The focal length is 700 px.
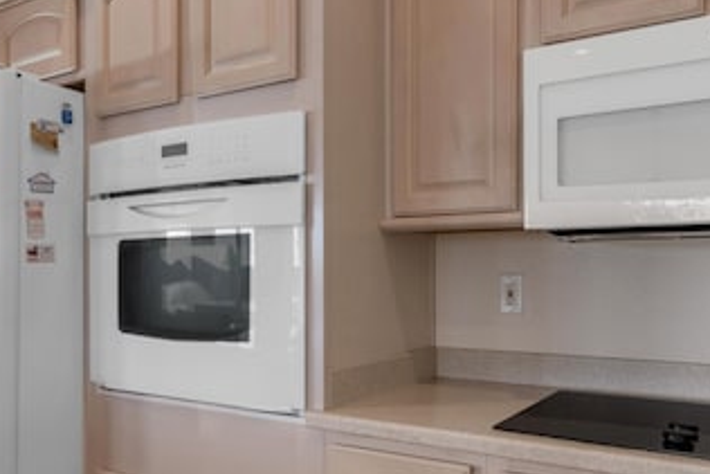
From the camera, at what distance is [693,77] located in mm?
1494

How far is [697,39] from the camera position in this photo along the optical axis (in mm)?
1492

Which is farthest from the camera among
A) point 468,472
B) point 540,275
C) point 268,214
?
point 540,275

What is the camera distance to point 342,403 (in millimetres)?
1732

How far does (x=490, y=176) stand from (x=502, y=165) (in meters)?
0.04

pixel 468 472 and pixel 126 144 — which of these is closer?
pixel 468 472

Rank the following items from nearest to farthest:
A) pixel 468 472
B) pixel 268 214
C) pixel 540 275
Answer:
1. pixel 468 472
2. pixel 268 214
3. pixel 540 275

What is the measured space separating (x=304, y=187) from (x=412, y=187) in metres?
0.35

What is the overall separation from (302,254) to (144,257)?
0.55 m

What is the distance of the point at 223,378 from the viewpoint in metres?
1.77

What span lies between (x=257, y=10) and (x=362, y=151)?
1.48ft

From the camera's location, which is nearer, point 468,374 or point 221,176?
point 221,176

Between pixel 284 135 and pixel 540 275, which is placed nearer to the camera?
pixel 284 135

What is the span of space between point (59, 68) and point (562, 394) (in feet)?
5.92

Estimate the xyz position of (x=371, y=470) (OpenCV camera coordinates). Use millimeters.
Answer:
(37, 537, 1559)

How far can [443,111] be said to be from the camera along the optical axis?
189cm

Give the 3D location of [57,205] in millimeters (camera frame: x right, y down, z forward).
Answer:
(-884, -90, 2034)

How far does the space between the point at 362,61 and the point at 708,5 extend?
31.7 inches

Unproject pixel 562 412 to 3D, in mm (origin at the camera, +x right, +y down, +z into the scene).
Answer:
(492, 421, 1656)

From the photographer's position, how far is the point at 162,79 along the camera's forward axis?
1969mm

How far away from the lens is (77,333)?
2067 mm

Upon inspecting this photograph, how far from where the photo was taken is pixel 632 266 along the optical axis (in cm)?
193

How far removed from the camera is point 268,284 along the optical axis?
1.72 metres
